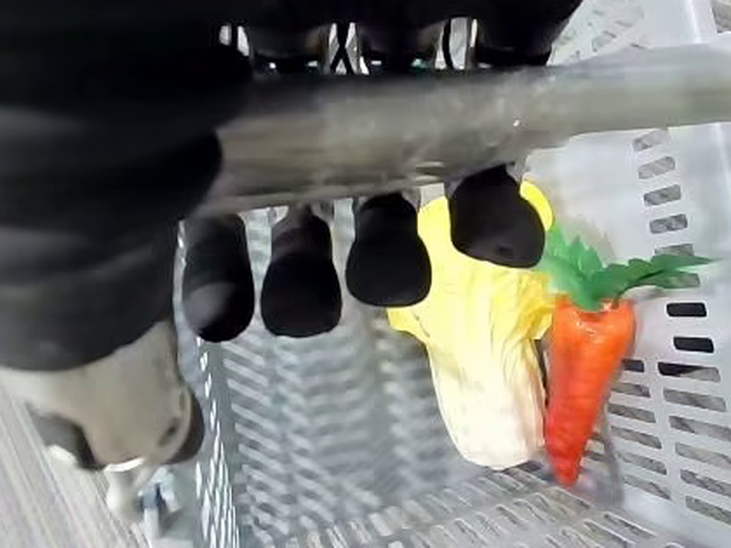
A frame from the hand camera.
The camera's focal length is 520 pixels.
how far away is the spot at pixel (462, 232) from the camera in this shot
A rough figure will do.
12 cm
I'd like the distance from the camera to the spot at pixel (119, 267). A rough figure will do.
6 cm
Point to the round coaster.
I don't see a round coaster.
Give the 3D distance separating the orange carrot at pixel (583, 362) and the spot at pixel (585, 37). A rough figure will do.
17 cm
